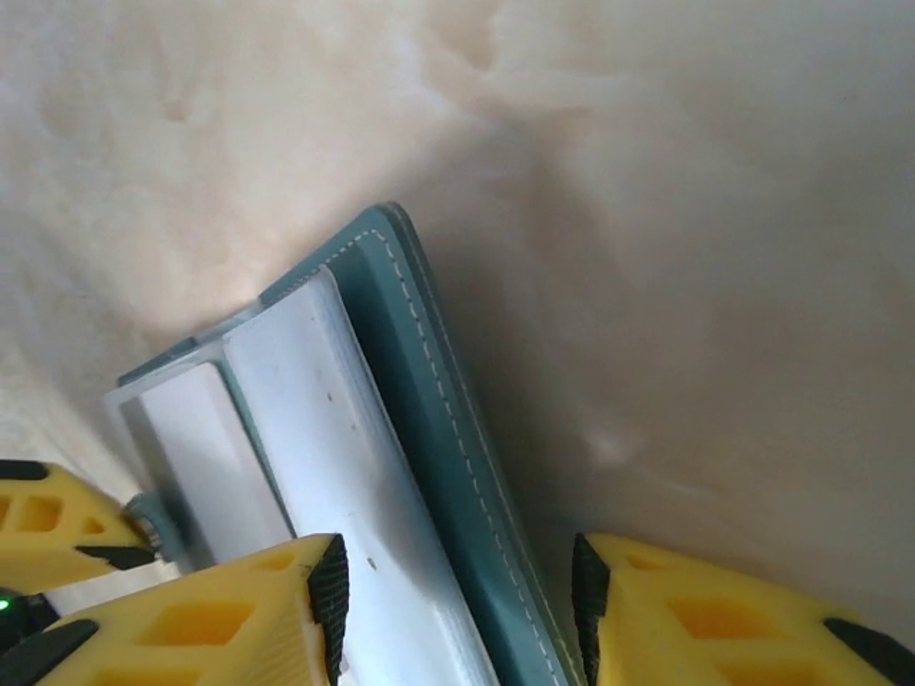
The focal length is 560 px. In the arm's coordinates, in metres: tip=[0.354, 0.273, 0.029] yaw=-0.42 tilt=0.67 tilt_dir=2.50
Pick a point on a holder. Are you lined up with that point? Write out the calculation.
Holder: at (415, 372)
Where the gripper would land if lowered vertically: (474, 550)
Gap right in the image: about -0.013 m
Gap up in the image: about 0.029 m
Image right, in the arm's axes = (cos(yaw), sin(yaw)) = (cos(-0.42), sin(-0.42)) = (0.913, -0.408)
Image up, in the arm's axes = (-sin(yaw), cos(yaw)) = (0.408, 0.913)
Move = gap right * image right + gap up * image up = -0.013 * (0.913, -0.408) + 0.029 * (0.408, 0.913) = (0.000, 0.032) m
Target = tip + move = (0.354, 0.273) + (0.000, 0.032) = (0.354, 0.305) m
Distance to move = sqrt(0.000^2 + 0.032^2) = 0.032 m
Lined up (within 0.02 m)? 0.032 >= 0.02, so no
